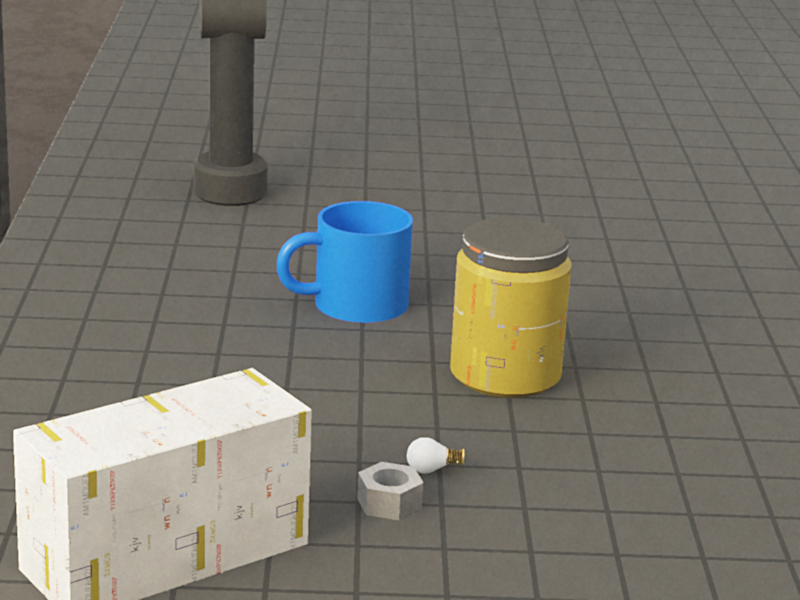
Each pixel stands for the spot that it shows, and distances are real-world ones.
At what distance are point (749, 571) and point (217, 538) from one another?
340mm

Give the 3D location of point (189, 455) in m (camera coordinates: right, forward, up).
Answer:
(-0.126, 1.103, -0.093)

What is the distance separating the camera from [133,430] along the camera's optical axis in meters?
1.111

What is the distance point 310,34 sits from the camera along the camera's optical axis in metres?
2.304

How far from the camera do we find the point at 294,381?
1404 millimetres

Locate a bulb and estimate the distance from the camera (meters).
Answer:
[431, 455], 1.268 meters

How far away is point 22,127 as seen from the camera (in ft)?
14.116

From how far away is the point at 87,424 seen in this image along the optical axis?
1.115m

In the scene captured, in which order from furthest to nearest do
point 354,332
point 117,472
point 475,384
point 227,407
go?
point 354,332, point 475,384, point 227,407, point 117,472

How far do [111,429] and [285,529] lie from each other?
135 mm

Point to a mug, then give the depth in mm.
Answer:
[356, 261], 1489 mm

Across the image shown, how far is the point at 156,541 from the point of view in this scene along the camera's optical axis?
3.645 feet

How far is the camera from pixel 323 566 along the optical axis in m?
1.164

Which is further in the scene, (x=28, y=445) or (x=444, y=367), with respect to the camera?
(x=444, y=367)

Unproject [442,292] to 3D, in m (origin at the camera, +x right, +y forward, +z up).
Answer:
(0.036, 1.575, 0.006)

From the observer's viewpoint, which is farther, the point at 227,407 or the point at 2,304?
the point at 2,304

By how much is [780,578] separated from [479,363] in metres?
0.306

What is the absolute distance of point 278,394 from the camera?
3.819ft

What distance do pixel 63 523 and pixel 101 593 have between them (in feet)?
0.183
